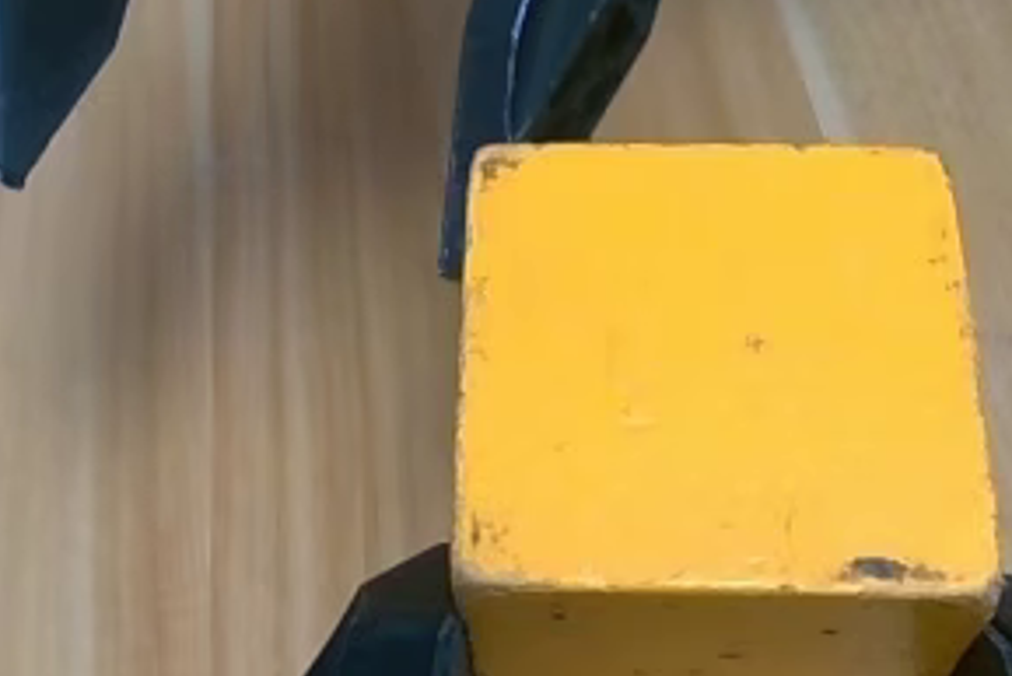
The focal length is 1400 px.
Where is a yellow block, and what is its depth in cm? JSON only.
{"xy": [726, 492], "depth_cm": 9.7}
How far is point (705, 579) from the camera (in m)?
0.095
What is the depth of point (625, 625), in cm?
10.2
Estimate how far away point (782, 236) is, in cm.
10.6
